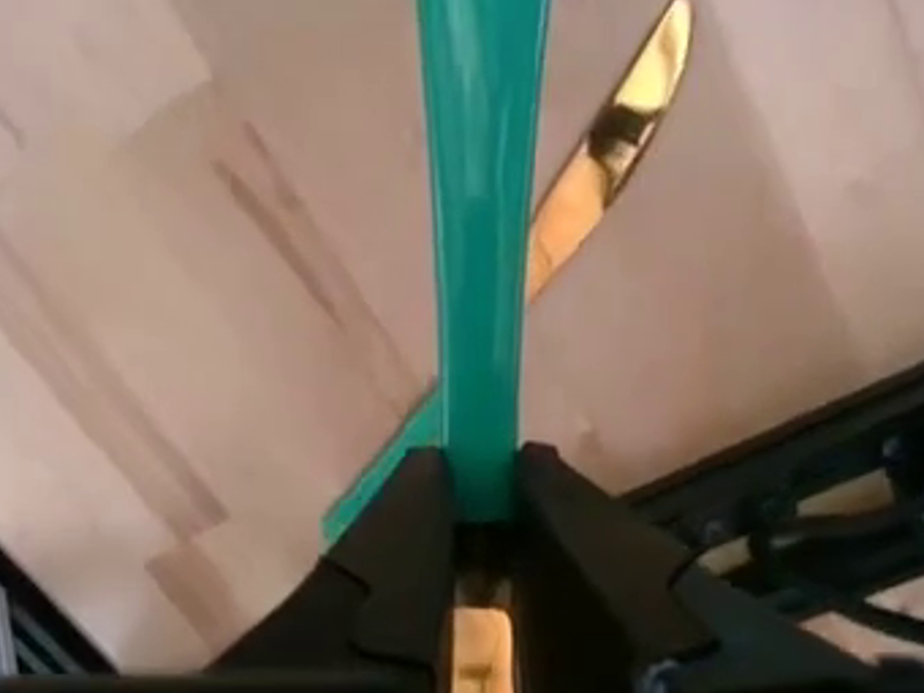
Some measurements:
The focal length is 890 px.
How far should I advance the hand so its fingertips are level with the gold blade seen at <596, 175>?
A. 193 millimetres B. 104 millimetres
A
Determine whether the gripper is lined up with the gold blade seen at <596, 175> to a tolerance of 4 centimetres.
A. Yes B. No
B
